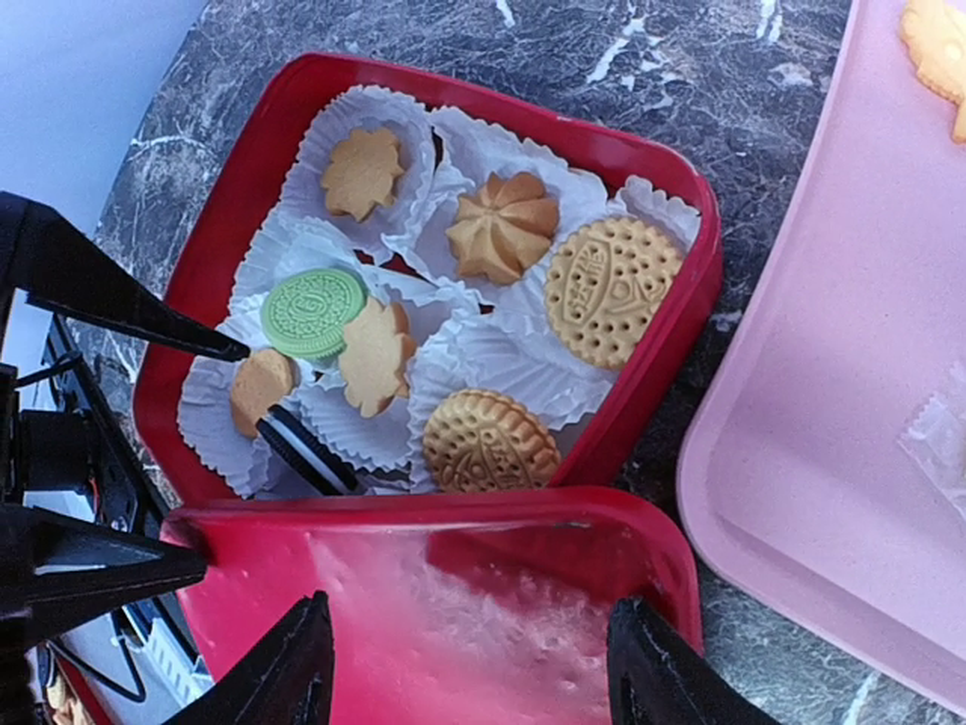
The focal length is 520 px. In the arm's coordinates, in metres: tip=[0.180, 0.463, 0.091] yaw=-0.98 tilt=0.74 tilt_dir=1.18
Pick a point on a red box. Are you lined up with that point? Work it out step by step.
Red box: pixel (206, 287)
Spot straight below the gripper: (500, 606)
Error right in the image ~ -0.154 m
Error up in the image ~ 0.103 m
Image right, in the arm's axes = (cos(yaw), sin(yaw)) = (cos(-0.98), sin(-0.98)) = (0.557, -0.830)
Image up, in the arm's axes = (-sin(yaw), cos(yaw)) = (0.830, 0.557)
Move = error right * image right + error up * image up = -0.154 * (0.557, -0.830) + 0.103 * (0.830, 0.557) = (0.000, 0.185) m
Target = tip + move = (0.180, 0.463) + (0.000, 0.185) = (0.180, 0.648) m
Length of the move = sqrt(0.000**2 + 0.185**2) = 0.185 m
Lined up (within 0.02 m)? 0.185 >= 0.02, so no
